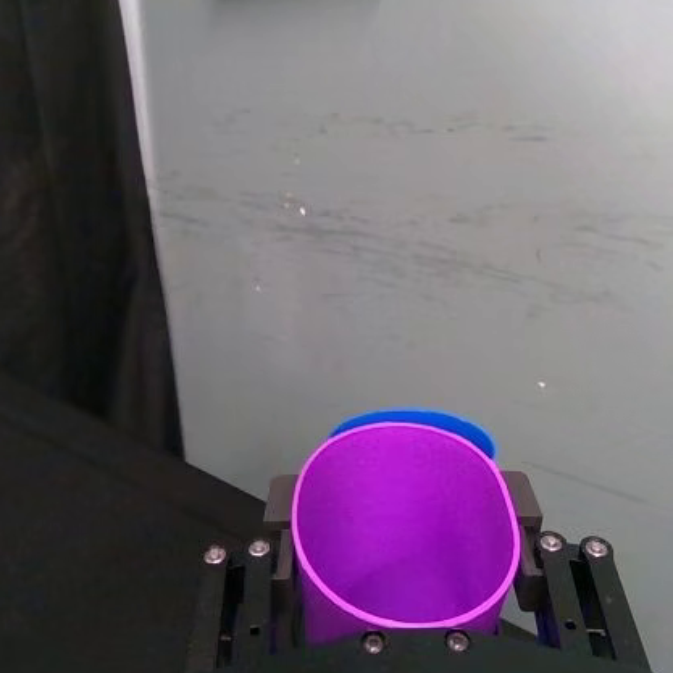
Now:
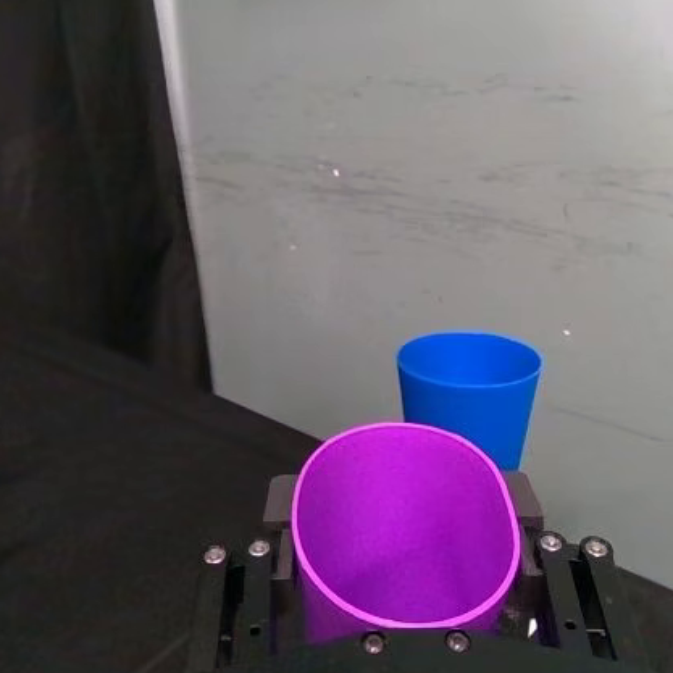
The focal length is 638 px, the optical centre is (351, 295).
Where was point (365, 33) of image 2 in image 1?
[332, 68]
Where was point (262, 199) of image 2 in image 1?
[227, 237]
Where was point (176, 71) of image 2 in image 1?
[142, 104]
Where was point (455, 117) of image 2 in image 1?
[424, 156]
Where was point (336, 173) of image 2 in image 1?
[302, 211]
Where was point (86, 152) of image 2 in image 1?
[42, 187]
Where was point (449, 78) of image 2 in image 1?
[418, 116]
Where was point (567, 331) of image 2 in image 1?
[542, 383]
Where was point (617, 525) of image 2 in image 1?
hidden
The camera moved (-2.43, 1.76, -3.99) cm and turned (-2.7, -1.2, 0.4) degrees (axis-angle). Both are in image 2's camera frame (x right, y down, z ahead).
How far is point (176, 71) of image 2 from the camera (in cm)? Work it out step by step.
Same point in image 1: (142, 104)
Lens distortion: small
Corrected for the turn = (142, 104) rotated by (2.7, 1.2, -0.4) degrees = (152, 74)
Parallax in x = 152 - 176 = -24 px
Pixels from centre = 152 - 351 = -199 px
Depth = (focal length * move right - pixels from centre * move ahead) / parallax = (638 * (-2.43) - (-199) * (-3.99)) / (-24) = (-1550.34 - 794.01) / (-24) = -2344.35 / (-24) = 97.7 cm
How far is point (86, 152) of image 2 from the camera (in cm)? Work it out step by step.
Same point in image 1: (42, 187)
Lens distortion: small
Corrected for the turn = (42, 187) rotated by (2.7, 1.2, -0.4) degrees = (55, 159)
Parallax in x = 55 - 86 = -31 px
Pixels from centre = 55 - 351 = -296 px
Depth = (focal length * move right - pixels from centre * move ahead) / parallax = (638 * (-2.43) - (-296) * (-3.99)) / (-31) = (-1550.34 - 1181.04) / (-31) = -2731.38 / (-31) = 88.1 cm
